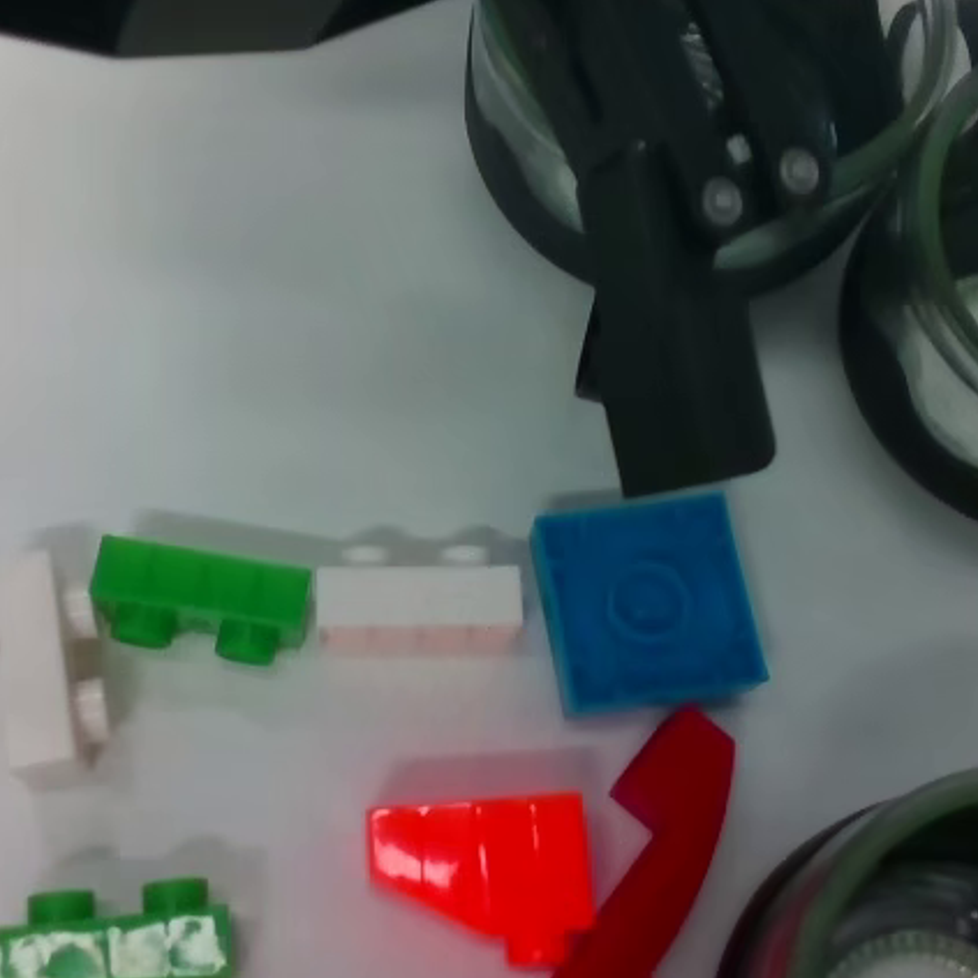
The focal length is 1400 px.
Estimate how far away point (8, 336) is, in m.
0.236
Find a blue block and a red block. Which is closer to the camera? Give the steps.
Blue block: pixel (646, 609), depth ≈ 22.0 cm
Red block: pixel (502, 868), depth ≈ 20.0 cm
Comparison: 20.0 < 22.0
Closer: red block
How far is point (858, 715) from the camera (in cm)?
22.7
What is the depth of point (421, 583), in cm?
21.4
